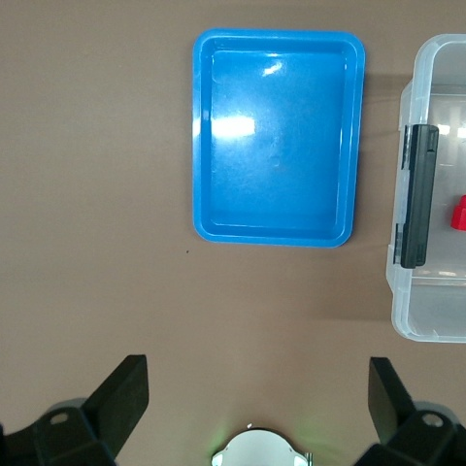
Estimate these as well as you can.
The real-world width of the blue tray at pixel (x=277, y=94) is close to 260 millimetres.
The blue tray at pixel (x=277, y=94) lies at roughly 604 millimetres from the camera.
